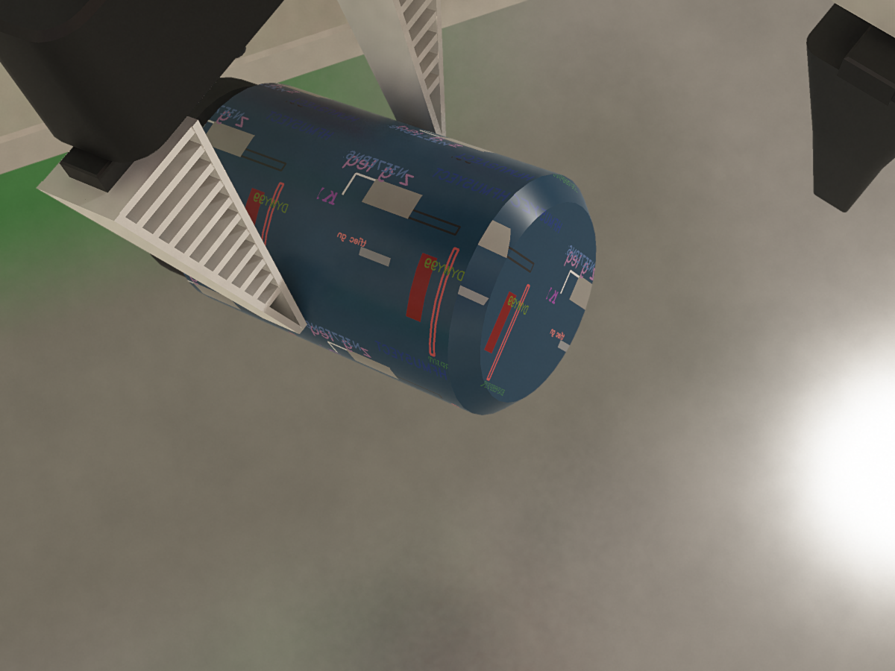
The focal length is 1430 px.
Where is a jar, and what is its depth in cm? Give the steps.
Location: (406, 241)
Edge pixels: (339, 354), (414, 127)
Span in pixels = √((414 - 339)² + (354 - 127)²) = 239 px
True span ≈ 6.7 cm
Depth = focal length × true span / span in pixels = 1430 × 6.7 / 239 = 40.1 cm
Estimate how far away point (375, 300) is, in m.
0.378
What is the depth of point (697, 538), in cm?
126.4
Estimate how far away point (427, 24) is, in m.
0.396
